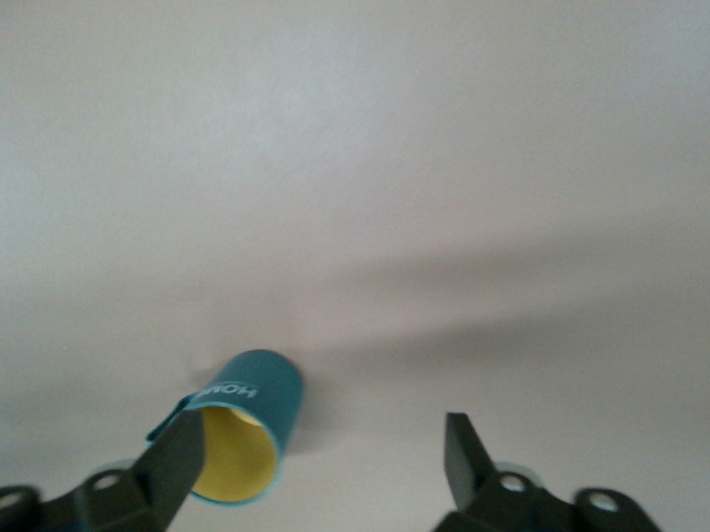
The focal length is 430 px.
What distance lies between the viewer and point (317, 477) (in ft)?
1.313

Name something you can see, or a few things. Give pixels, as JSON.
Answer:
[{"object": "cup", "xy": [250, 427]}]

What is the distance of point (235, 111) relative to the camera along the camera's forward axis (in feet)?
1.106

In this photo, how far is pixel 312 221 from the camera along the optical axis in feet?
1.148

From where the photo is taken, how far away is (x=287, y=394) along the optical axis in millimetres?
332

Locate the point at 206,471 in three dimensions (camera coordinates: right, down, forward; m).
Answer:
(-0.109, 0.148, 0.308)

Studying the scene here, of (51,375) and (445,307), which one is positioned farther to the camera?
(51,375)

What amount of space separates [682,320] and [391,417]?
25.2cm

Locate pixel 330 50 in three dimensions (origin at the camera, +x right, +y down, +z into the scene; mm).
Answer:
(-21, -164, 322)

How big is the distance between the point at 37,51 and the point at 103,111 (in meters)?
0.067

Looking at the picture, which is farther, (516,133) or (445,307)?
(445,307)

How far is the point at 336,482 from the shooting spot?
400 millimetres

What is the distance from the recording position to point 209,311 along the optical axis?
37.4 cm

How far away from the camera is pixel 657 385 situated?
1.163 feet

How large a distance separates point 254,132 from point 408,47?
0.440 feet

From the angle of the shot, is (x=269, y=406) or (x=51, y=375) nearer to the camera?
(x=269, y=406)

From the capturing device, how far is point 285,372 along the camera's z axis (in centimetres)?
35.5

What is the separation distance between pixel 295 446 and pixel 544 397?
0.226 metres
